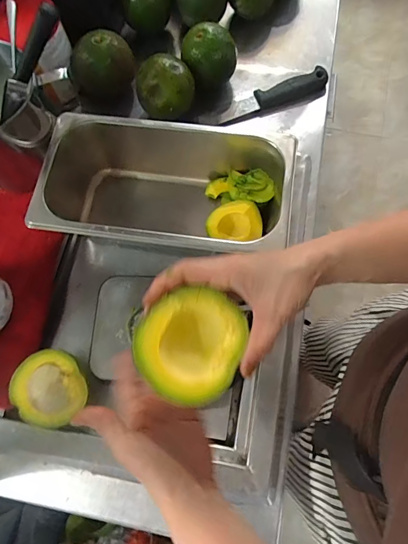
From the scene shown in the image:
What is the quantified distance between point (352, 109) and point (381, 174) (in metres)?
0.296

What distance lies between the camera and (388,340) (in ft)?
1.193

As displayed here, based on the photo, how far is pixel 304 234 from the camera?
20.26 inches

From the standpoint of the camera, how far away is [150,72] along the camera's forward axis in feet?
1.726

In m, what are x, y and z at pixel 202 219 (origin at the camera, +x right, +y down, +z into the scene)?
(-0.003, -0.085, 0.615)

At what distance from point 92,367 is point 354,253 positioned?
1.090 feet

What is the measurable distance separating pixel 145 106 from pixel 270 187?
0.219 meters

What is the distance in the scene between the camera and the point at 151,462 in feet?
0.952

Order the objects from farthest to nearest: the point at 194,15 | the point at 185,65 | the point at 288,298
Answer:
the point at 194,15
the point at 185,65
the point at 288,298

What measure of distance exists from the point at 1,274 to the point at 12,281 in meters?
0.018

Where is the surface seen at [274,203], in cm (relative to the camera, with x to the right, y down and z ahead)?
(9.6, -9.3, 51.5)

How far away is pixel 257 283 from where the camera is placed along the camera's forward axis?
29.2 centimetres

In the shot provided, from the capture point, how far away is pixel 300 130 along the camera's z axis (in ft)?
1.959

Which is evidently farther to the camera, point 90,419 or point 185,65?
point 185,65

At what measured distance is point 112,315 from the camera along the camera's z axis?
49.4cm

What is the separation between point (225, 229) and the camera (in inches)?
20.86

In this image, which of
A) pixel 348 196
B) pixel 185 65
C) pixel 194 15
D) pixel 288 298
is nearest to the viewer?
pixel 288 298

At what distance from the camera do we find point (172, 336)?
306 millimetres

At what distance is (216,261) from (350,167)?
137.9 cm

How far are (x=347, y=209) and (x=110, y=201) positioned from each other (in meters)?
1.009

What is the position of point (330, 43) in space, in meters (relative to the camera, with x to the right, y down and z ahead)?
(0.209, -0.378, 0.626)

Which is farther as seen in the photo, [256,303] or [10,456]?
[10,456]

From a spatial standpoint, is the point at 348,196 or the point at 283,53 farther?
the point at 348,196
